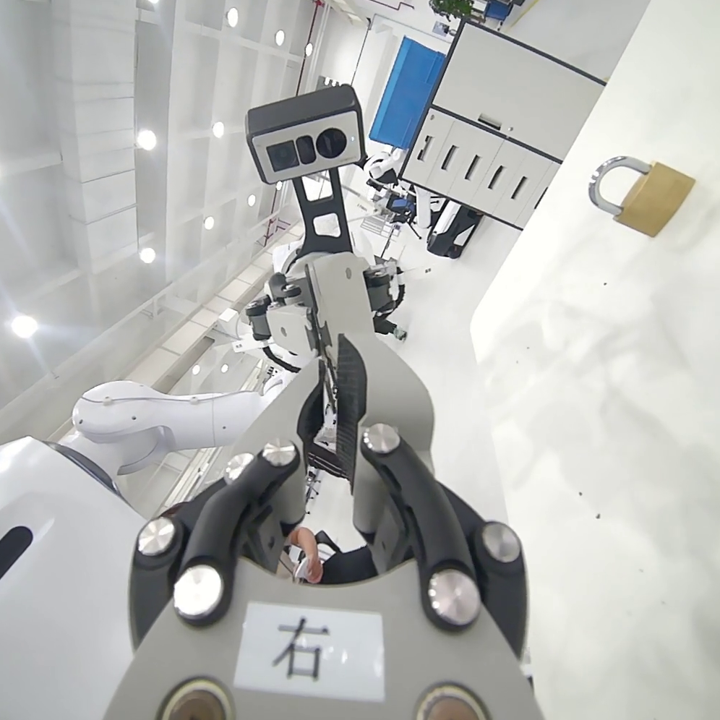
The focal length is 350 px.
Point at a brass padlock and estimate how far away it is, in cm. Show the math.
Location: (658, 193)
Edges: (594, 171), (677, 210)
Apparent span = √((677 - 594)² + (210 - 171)²) = 92 px
Real span ≈ 6.4 cm
Distance = focal length · real span / apparent span = 350 · 6.4 / 92 = 24.3 cm
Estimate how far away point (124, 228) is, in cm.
437.9
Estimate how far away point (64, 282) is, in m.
4.009
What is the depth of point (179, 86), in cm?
415.7
